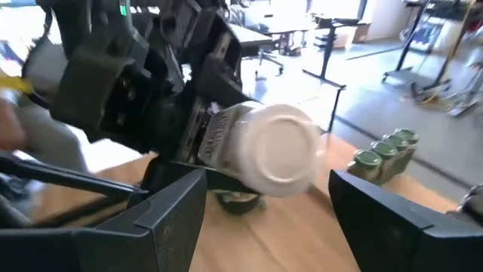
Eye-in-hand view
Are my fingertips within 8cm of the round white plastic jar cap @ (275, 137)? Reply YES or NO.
YES

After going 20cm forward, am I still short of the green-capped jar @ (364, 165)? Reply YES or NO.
YES

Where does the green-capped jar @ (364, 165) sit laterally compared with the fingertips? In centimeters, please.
right by 19.8

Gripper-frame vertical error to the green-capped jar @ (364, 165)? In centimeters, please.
down by 14.3

